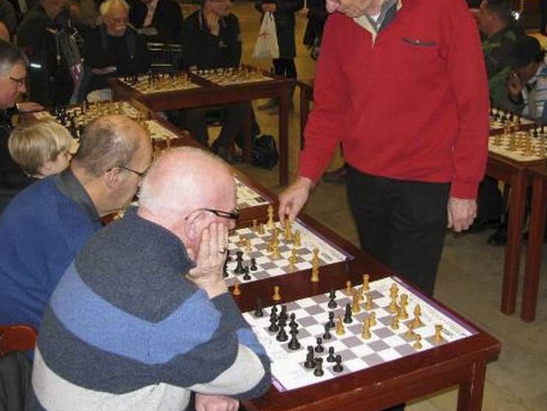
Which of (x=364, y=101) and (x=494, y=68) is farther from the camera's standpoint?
(x=494, y=68)

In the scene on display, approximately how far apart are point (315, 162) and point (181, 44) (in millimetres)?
4098

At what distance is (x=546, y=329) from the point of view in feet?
13.3

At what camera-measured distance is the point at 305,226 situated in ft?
9.99

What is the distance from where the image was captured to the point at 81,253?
1.68 metres

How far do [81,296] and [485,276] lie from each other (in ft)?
11.5

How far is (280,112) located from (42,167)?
124 inches

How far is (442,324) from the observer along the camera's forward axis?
228cm

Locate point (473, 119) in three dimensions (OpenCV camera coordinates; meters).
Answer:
(0.67, -0.29, 2.59)

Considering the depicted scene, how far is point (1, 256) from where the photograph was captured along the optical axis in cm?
238

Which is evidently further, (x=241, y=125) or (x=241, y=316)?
(x=241, y=125)

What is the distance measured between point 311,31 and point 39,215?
27.1 ft

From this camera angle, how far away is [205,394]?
6.09 ft

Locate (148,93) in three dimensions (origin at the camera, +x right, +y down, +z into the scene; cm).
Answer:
(-90, -81, 551)

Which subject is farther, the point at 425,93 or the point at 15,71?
the point at 15,71

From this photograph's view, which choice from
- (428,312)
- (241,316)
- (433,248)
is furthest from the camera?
(433,248)

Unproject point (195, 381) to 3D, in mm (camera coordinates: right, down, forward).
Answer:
(-167, 376, 1642)

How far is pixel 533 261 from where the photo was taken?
13.4ft

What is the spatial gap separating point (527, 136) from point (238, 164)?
3016 mm

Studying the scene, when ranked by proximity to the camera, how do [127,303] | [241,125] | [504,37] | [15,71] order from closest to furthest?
[127,303] → [15,71] → [504,37] → [241,125]

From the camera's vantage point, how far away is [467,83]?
255 cm

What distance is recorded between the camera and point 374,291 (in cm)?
249

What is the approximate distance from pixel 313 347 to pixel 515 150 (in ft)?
8.12
